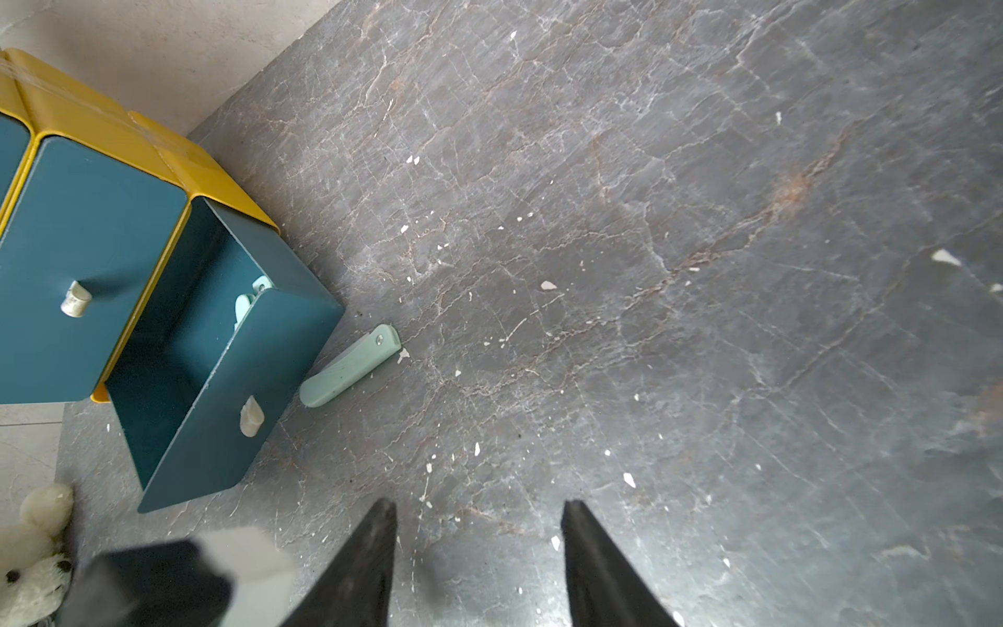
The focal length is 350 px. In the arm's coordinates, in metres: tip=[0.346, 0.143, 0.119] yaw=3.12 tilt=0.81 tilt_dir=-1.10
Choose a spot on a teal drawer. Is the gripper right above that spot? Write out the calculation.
Teal drawer: pixel (95, 216)
Spot straight below the gripper: (573, 459)
Offset right in the picture ≈ -0.274 m
Offset up in the picture ≈ 0.135 m
Picture right, in the arm's axes = (cos(yaw), sin(yaw)) = (cos(3.12), sin(3.12)) = (-1.000, 0.022)
Picture up, in the arm's axes = (-sin(yaw), cos(yaw)) = (-0.022, -1.000)
Move = offset right * picture right + offset up * picture up = -0.274 * (-1.000, 0.022) + 0.135 * (-0.022, -1.000) = (0.271, -0.141) m
New position = tip + move = (0.346, 0.143) + (0.271, -0.141) = (0.617, 0.002) m
Distance to move = sqrt(0.271^2 + (-0.141)^2) = 0.305 m
Lined up (within 0.02 m)? 0.305 >= 0.02, so no
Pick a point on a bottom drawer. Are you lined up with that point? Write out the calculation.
Bottom drawer: pixel (196, 362)
Spot straight below the gripper: (573, 459)
Offset right in the picture ≈ -0.364 m
Offset up in the picture ≈ 0.061 m
Picture right, in the arm's axes = (cos(yaw), sin(yaw)) = (cos(3.12), sin(3.12)) = (-1.000, 0.022)
Picture up, in the arm's axes = (-sin(yaw), cos(yaw)) = (-0.022, -1.000)
Move = offset right * picture right + offset up * picture up = -0.364 * (-1.000, 0.022) + 0.061 * (-0.022, -1.000) = (0.363, -0.069) m
New position = tip + move = (0.346, 0.143) + (0.363, -0.069) = (0.709, 0.074) m
Distance to move = sqrt(0.363^2 + (-0.069)^2) = 0.369 m
Lined up (within 0.02 m)? 0.369 >= 0.02, so no
